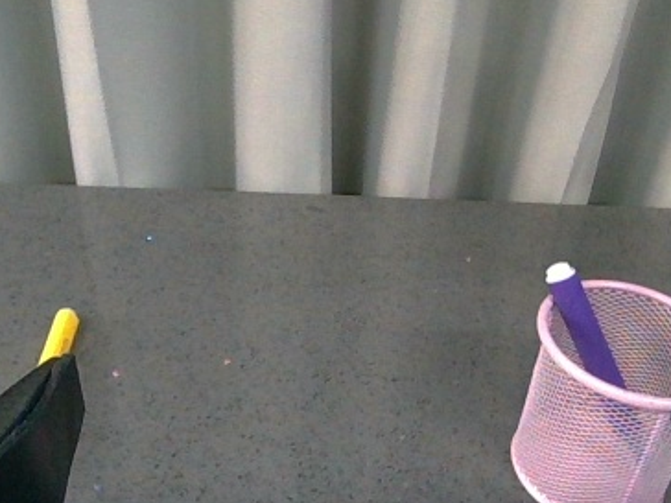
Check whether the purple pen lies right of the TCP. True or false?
True

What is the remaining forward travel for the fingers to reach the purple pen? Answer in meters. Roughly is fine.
0.22 m

